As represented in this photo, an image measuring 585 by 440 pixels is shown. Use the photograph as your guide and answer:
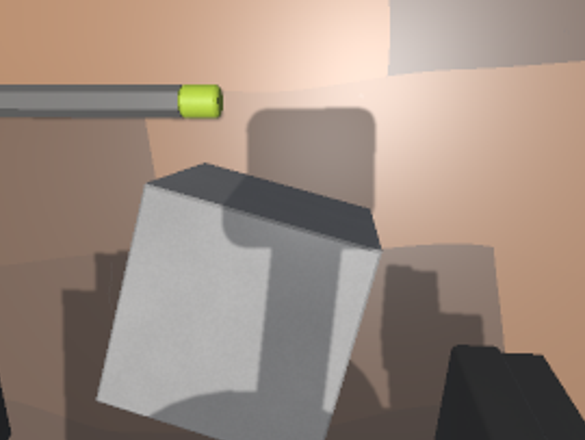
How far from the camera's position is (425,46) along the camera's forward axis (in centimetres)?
15.3

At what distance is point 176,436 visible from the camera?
18.4cm

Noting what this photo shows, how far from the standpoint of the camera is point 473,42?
15.1 cm

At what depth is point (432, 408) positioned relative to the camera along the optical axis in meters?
0.174

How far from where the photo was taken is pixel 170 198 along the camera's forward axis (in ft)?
0.374

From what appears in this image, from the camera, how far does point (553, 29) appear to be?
14.9cm

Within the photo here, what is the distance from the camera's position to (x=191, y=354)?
0.120 metres

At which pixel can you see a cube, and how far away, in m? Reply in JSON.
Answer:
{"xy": [241, 308], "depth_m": 0.117}

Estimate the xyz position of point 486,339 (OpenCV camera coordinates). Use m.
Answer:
(0.059, 0.036, 0.168)

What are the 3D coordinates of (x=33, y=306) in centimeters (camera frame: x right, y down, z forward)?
(-8.6, 2.9, 18.0)

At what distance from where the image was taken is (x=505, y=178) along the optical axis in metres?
0.158

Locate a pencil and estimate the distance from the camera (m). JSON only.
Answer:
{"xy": [57, 100], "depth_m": 0.156}
